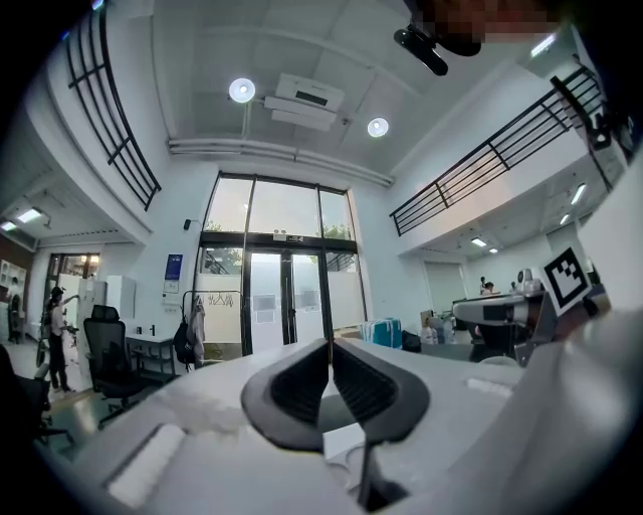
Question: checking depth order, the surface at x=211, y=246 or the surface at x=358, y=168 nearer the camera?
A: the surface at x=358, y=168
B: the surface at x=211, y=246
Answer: B

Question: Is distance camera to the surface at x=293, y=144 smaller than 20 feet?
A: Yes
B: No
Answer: A

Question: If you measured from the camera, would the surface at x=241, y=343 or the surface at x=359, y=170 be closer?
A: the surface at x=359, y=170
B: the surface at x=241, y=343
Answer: B

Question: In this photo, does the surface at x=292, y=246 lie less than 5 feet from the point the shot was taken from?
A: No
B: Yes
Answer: A

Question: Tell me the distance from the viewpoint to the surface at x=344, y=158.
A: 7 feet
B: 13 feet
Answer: B

